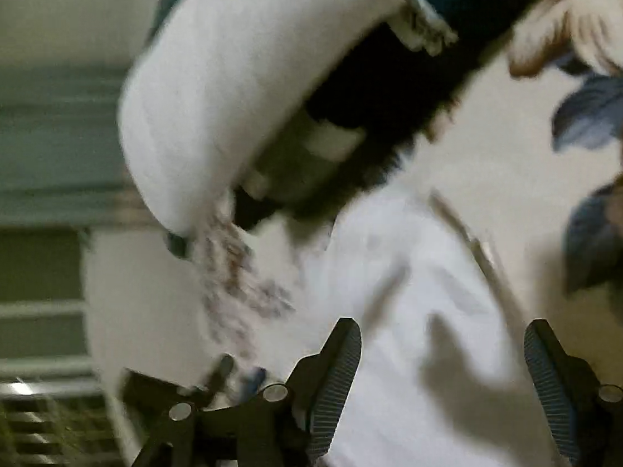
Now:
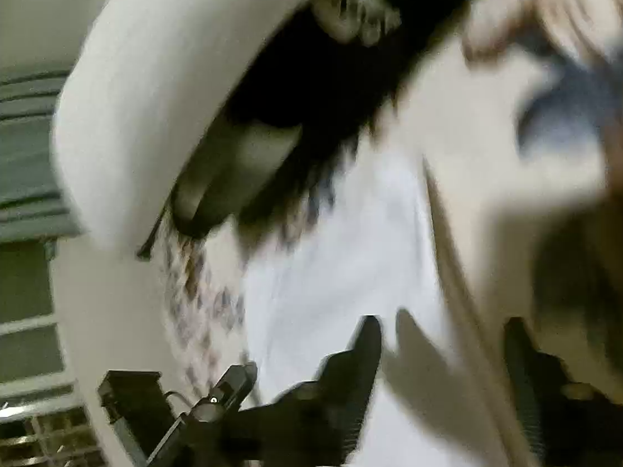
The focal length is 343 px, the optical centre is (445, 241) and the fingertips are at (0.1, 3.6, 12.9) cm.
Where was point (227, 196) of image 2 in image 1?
[287, 189]
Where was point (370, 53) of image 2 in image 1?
[431, 63]
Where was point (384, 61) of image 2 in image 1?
[442, 72]
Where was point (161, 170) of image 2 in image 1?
[236, 157]
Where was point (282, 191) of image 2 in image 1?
[337, 188]
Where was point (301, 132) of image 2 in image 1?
[367, 131]
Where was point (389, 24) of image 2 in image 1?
[449, 39]
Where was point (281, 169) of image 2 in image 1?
[343, 164]
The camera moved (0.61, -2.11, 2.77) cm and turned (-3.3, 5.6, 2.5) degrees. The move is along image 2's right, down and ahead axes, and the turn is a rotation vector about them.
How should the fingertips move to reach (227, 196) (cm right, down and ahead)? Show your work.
Same point in image 1: (287, 189)
Lens distortion: too large to triangulate
Estimated depth ≈ 23.4 cm
Right of the camera ≈ -17.6 cm
Down from the camera ≈ -3.6 cm
From the fingertips = (right, down, depth) - fingertips = (-17.6, -3.6, 23.4) - (0.1, 3.6, 12.9) = (-17.7, -7.2, 10.5) cm
Between the fingers? no
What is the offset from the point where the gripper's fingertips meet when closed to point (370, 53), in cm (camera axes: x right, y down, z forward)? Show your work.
Same point in image 1: (431, 63)
Lens distortion: too large to triangulate
Estimated depth ≈ 16.7 cm
Right of the camera ≈ -4.2 cm
Down from the camera ≈ -10.4 cm
From the fingertips = (right, down, depth) - fingertips = (-4.2, -10.4, 16.7) - (0.1, 3.6, 12.9) = (-4.3, -14.0, 3.8) cm
Between the fingers? no
